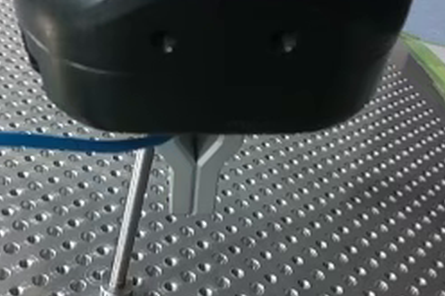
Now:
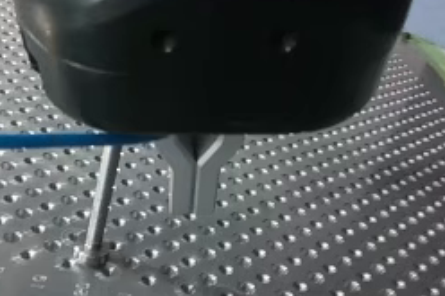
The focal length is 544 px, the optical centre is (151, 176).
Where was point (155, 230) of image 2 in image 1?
[172, 262]
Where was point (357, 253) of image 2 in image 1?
[362, 271]
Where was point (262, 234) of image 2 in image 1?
[272, 258]
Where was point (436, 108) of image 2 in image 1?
[426, 110]
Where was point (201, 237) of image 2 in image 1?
[216, 266]
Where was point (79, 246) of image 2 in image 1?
[104, 285]
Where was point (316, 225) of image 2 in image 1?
[321, 245]
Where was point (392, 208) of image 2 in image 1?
[391, 222]
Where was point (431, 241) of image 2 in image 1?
[429, 253]
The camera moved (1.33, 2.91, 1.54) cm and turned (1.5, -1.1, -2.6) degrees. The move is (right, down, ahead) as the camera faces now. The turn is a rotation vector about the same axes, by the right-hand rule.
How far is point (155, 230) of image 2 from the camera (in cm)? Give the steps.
In image 1: (172, 262)
Lens distortion: small
Corrected for the turn = (172, 262) rotated by (-1.5, 1.1, 2.6) degrees = (178, 278)
Shift in y = 278 - 230 = 48 px
Pixels from centre = 278 - 176 = 102 px
Depth = (focal length × move down - pixels from centre × move ahead) / shift = (544 × 2.91 - 102 × 1.54) / 48 = (1583.04 - 157.08) / 48 = 1425.96 / 48 = 29.7 cm
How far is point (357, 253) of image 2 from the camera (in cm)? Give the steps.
In image 1: (362, 271)
Lens distortion: small
Corrected for the turn = (362, 271) rotated by (-1.5, 1.1, 2.6) degrees = (370, 296)
Shift in y = 296 - 253 = 43 px
Pixels from centre = 296 - 176 = 120 px
Depth = (focal length × move down - pixels from centre × move ahead) / shift = (544 × 2.91 - 120 × 1.54) / 43 = (1583.04 - 184.8) / 43 = 1398.24 / 43 = 32.5 cm
